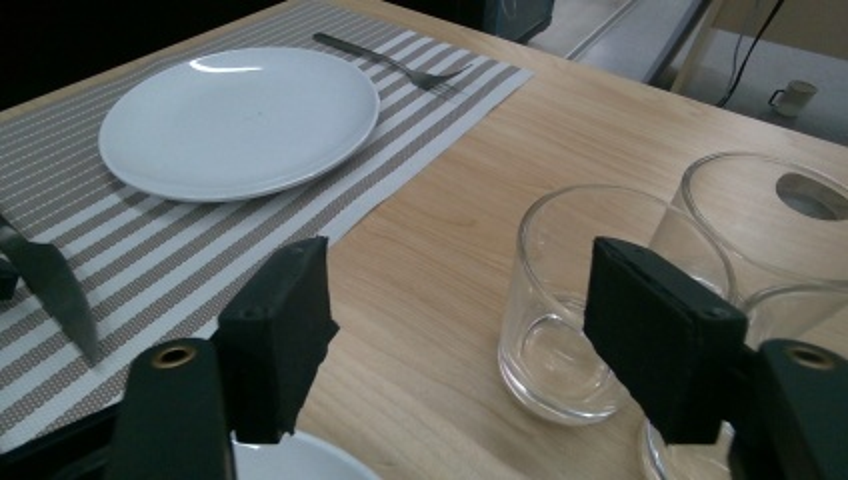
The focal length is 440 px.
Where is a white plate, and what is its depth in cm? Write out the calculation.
Pixel: (239, 125)
Endpoints: (100, 147), (378, 101)
Span in pixels = sqrt((378 - 100)^2 + (147 - 101)^2) = 282 px
Real span: about 19.6 cm
Depth = focal length * real span / span in pixels = 440 * 19.6 / 282 = 30.6 cm
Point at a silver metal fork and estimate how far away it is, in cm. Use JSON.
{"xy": [425, 81], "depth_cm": 39.1}
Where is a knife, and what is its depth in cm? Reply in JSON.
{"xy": [39, 263], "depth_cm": 24.3}
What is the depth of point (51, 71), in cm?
82.7
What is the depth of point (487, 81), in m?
0.40
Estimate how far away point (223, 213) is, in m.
0.28
